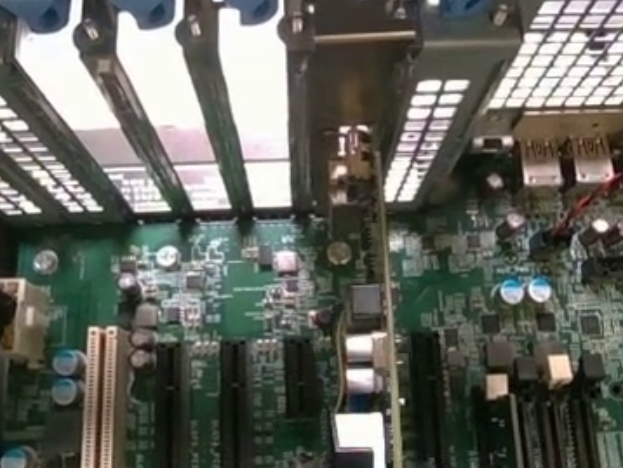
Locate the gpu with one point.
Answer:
(378,371)

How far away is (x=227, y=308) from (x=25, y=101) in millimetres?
103

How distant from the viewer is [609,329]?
0.752 ft

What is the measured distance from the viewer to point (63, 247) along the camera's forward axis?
23.3 centimetres

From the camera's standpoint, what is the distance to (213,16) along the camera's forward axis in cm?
13.4

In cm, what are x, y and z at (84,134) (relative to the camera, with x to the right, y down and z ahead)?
(-5.7, -2.5, 17.1)

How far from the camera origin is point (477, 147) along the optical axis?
0.729 feet

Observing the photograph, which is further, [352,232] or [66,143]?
[352,232]

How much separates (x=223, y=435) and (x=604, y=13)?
16.2 centimetres

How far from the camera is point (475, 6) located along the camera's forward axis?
5.24 inches

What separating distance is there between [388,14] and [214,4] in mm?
34

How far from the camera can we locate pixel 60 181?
0.649 ft

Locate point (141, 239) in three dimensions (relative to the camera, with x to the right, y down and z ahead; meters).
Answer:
(-0.058, 0.002, 0.235)

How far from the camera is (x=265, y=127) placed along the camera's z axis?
17.4 cm

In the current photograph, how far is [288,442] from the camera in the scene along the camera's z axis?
217 millimetres

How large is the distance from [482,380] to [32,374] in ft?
0.469

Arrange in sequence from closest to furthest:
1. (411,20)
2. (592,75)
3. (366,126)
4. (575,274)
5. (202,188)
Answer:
(411,20) < (366,126) < (592,75) < (202,188) < (575,274)

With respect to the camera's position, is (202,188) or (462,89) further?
(202,188)
